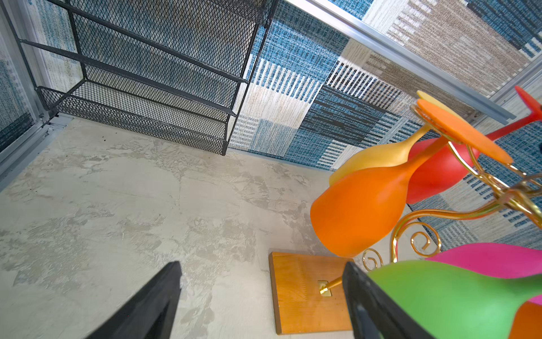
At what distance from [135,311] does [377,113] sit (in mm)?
718

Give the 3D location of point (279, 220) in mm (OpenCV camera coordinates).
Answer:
(48, 130, 470)

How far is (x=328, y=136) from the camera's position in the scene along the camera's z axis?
2.121 ft

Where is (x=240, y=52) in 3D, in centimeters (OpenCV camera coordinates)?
(-4.6, -24.3, 44.4)

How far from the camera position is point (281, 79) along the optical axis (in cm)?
50.0

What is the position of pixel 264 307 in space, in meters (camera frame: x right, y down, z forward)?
(0.008, 0.233, 0.330)

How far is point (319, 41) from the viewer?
1.471 feet

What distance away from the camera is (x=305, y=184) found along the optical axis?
0.603 metres

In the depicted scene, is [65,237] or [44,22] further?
[44,22]

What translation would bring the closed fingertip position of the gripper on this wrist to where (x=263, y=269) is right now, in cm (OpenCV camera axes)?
(0.7, 14.3, 27.8)

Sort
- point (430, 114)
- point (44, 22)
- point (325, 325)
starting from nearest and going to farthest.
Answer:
point (430, 114), point (325, 325), point (44, 22)

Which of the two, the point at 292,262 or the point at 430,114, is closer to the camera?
the point at 430,114

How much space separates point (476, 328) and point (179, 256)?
35.7 centimetres

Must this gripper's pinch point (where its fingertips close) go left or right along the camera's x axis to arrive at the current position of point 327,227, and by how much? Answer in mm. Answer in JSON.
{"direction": "right", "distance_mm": 81}

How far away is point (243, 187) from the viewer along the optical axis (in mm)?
496

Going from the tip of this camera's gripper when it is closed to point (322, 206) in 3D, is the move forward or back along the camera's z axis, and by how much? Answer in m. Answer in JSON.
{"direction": "forward", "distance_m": 0.146}

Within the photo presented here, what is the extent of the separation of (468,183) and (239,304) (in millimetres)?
829

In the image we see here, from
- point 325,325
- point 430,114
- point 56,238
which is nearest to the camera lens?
point 430,114

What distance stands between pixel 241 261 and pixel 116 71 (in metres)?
0.429

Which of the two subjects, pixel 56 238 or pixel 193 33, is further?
pixel 193 33

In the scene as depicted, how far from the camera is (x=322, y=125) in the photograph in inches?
24.13

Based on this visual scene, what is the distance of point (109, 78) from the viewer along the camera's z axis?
41.9cm

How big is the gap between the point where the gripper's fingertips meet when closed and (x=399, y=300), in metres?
0.142

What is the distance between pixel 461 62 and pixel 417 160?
585 millimetres

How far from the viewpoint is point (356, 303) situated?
87 mm

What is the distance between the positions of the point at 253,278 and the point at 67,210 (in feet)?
1.098

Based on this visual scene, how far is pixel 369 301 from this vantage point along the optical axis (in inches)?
3.02
